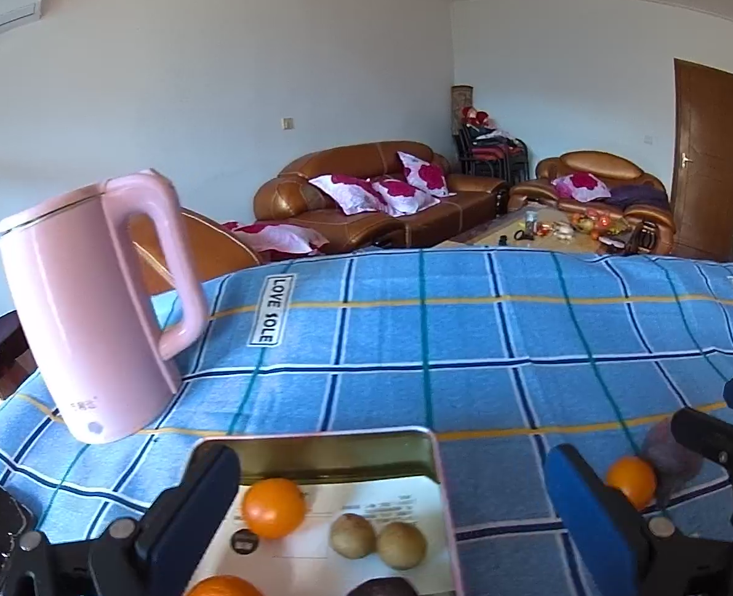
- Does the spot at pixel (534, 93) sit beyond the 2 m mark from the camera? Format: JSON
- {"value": true}
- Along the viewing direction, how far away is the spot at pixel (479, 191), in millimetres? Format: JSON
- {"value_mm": 3177}
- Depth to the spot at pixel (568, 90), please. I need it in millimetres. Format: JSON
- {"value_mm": 3218}
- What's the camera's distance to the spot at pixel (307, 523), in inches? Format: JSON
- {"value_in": 7.7}
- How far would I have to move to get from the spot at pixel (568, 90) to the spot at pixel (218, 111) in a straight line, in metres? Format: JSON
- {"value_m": 3.469}
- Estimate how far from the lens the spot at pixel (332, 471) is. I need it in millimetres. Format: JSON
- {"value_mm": 222}
